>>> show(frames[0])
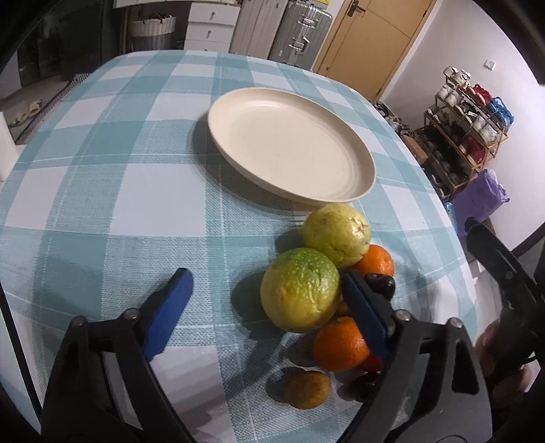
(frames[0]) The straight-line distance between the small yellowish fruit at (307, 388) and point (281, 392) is 0.03 m.
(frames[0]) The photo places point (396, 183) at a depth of 0.28 m.
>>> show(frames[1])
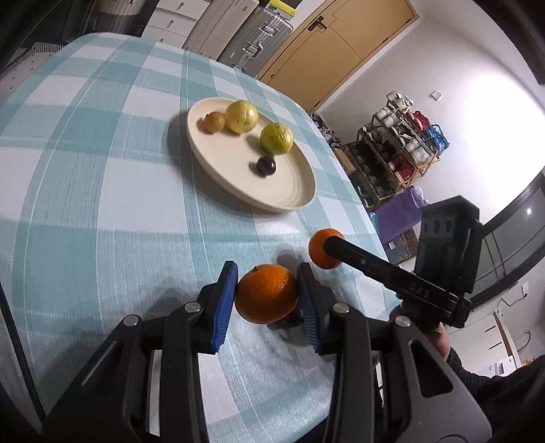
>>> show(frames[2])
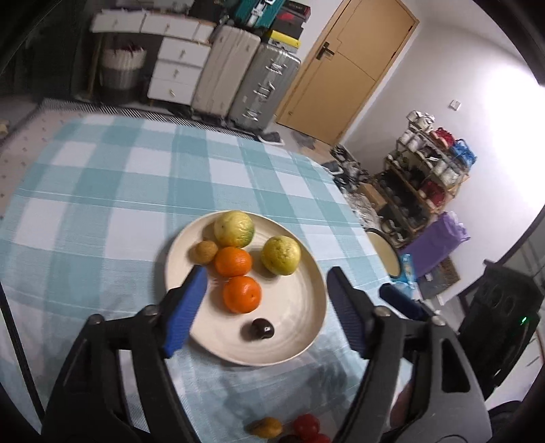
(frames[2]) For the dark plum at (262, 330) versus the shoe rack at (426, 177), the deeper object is the shoe rack.
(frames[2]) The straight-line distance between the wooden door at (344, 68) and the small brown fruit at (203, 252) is 2.37 m.
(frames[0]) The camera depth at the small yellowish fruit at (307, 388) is 0.09 m.
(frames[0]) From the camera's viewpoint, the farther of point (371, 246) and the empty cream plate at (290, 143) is the empty cream plate at (290, 143).
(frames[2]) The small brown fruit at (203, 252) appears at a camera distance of 0.22 m.
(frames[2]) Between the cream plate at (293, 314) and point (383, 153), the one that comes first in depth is the cream plate at (293, 314).
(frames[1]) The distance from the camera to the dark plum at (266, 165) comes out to 0.26 m.
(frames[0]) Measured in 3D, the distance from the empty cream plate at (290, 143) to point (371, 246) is 0.15 m.
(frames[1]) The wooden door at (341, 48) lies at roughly 1.70 m from the camera.
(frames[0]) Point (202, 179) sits 0.18 m from the camera.
